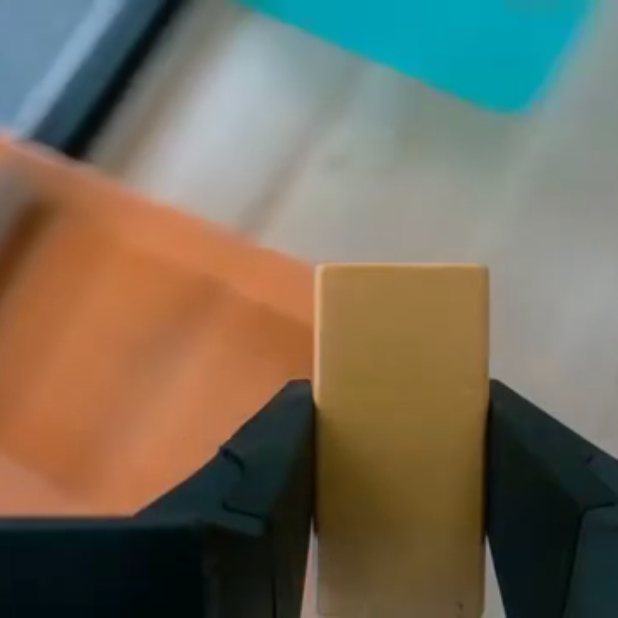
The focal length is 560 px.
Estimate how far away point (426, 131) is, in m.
0.236
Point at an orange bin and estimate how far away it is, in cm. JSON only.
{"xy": [55, 333], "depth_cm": 24.2}
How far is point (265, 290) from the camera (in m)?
0.232
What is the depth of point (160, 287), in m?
0.239
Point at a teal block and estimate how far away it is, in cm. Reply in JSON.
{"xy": [479, 48], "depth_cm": 23.7}
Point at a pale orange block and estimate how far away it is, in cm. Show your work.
Pixel: (402, 311)
Opposite edges: (318, 441), (483, 441)
Size in pixels = 483 - 318 = 165 px
Real size ≈ 2.7 cm
Distance from the camera = focal length · real size / size in pixels = 560 · 2.7 / 165 = 9.2 cm
